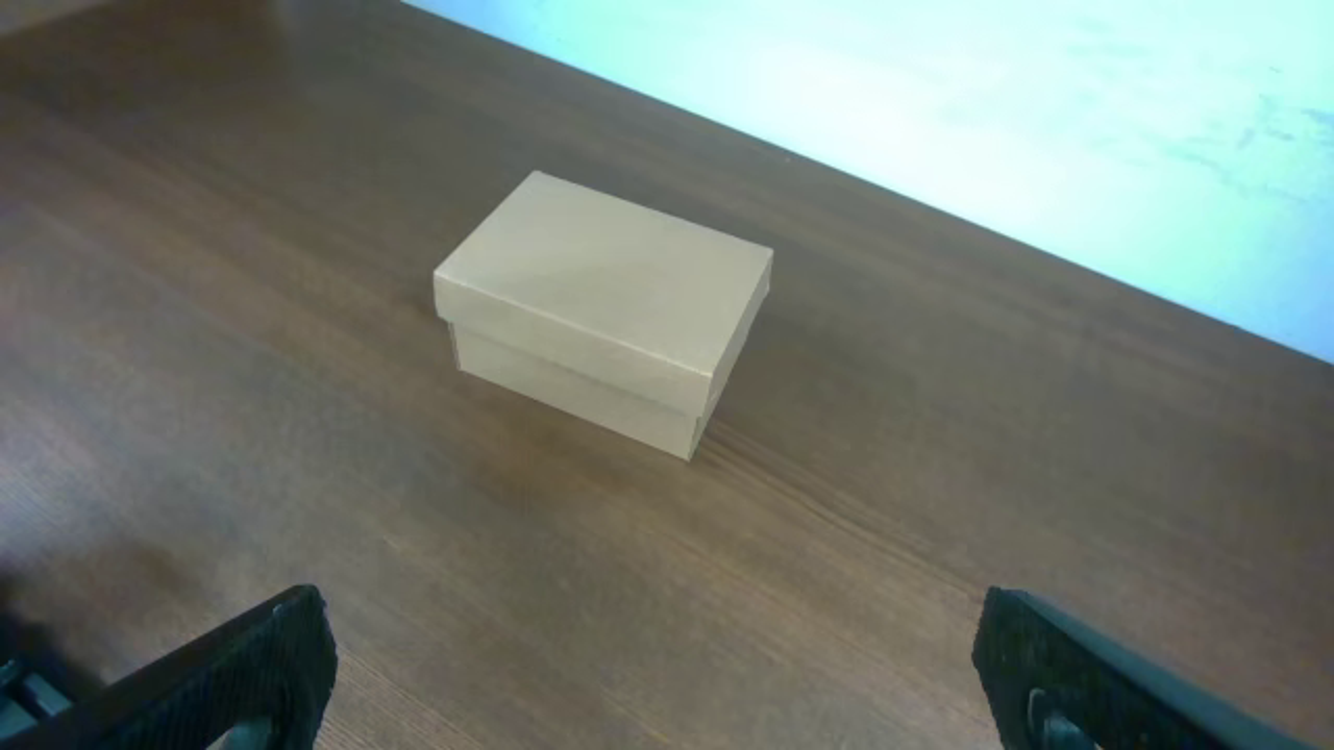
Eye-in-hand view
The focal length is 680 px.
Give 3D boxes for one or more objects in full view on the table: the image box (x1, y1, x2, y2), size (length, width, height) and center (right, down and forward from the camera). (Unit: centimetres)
beige cardboard box: [434, 173, 771, 458]; [19.9, 13.2, 10.4]; [-4.0, -4.0, 50.2] cm

